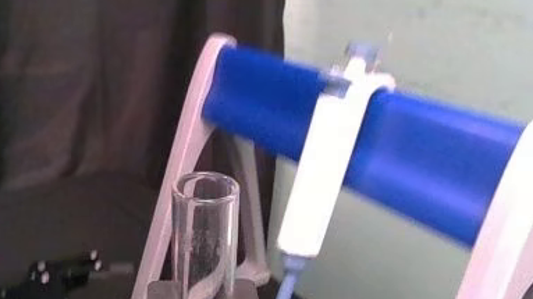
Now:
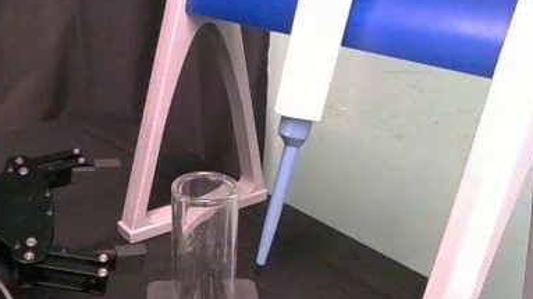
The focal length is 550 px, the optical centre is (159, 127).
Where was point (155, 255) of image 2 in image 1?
out of view
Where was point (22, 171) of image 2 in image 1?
[44, 279]
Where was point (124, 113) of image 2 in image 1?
[138, 172]
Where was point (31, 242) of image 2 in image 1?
out of view
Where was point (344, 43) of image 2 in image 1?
[344, 186]
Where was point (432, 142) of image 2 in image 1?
hidden
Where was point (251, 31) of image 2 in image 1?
hidden
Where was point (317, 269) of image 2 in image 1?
out of view
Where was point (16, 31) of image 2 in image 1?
[39, 95]
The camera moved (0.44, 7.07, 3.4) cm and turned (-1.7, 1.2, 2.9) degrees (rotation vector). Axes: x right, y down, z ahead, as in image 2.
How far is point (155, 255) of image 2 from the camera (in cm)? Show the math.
In image 1: out of view, so can't triangulate
Depth ≈ 49.1 cm
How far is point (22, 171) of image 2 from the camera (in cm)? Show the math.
In image 1: (44, 279)
Lens distortion: small
Without the rotation = (44, 279) rotated by (1.7, -1.2, -2.9) degrees = (40, 268)
Parallax in y = 268 − 171 = 97 px
Pixels from centre = 268 − 127 = 141 px
Depth = (focal length × move down − pixels from centre × move ahead) ÷ parallax = (550 × 7.07 − 141 × 3.4) ÷ 97 = (3888.5 − 479.4) ÷ 97 = 3409.1 ÷ 97 = 35.1 cm
